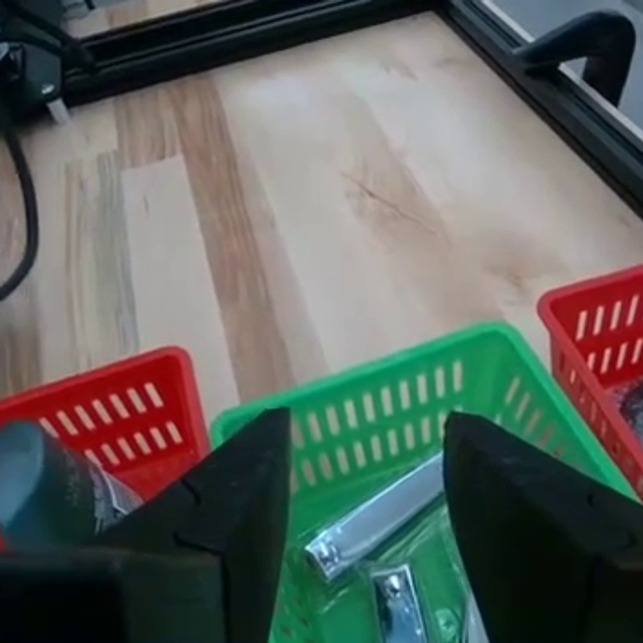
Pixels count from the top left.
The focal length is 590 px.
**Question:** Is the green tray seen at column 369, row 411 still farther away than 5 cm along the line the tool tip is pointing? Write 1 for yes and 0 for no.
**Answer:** 1

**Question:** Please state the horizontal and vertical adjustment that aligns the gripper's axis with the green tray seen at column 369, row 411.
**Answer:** Right: 1.1 cm / down: 4.8 cm.

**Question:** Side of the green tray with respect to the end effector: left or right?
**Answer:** Right.

